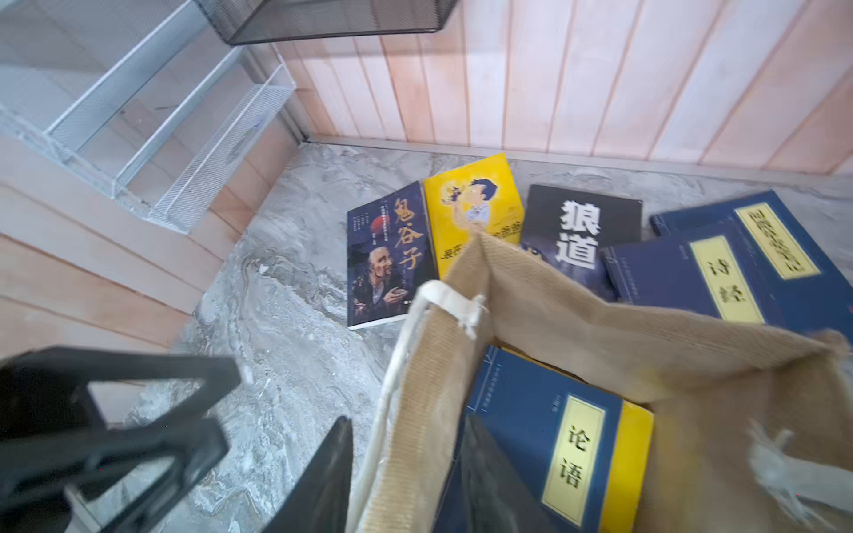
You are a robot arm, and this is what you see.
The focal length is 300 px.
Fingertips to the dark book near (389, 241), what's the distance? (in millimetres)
411 millimetres
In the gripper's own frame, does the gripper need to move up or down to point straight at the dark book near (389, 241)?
Down
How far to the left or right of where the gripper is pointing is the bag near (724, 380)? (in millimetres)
Right by 208 millimetres
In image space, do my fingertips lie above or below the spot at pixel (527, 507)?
Above
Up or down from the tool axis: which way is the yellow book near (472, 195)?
Down
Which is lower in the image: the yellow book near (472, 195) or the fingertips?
The fingertips
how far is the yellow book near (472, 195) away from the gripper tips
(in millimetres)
438 millimetres
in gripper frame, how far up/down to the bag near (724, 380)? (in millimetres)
Down by 66 millimetres
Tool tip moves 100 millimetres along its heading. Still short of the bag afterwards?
No
